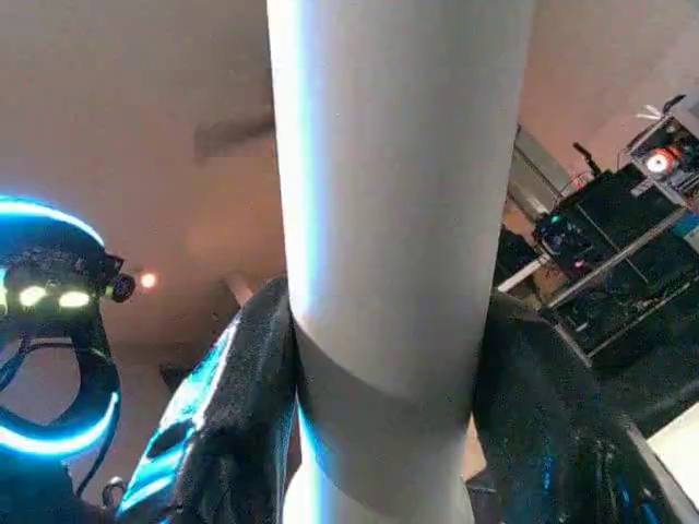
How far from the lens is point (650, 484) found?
0.152ft

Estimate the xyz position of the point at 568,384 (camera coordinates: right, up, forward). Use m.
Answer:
(0.030, -0.016, 0.057)

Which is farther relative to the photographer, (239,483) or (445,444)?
(445,444)

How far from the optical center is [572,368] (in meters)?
0.060

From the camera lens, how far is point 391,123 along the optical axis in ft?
0.162

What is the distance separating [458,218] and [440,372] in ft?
0.080

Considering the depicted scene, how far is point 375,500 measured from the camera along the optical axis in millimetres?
76

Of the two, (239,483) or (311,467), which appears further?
(311,467)

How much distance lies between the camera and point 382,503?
7.6 cm

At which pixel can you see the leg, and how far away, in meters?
[393, 164], 0.051 meters

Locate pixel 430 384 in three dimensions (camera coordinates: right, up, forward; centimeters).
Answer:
(1.3, -1.8, 6.6)

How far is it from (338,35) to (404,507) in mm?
76

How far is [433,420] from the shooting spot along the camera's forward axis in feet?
0.229

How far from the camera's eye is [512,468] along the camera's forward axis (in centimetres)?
6.3

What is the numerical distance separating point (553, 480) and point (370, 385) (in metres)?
0.026

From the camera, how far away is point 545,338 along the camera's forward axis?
65 mm

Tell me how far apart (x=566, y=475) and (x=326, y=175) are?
0.154ft
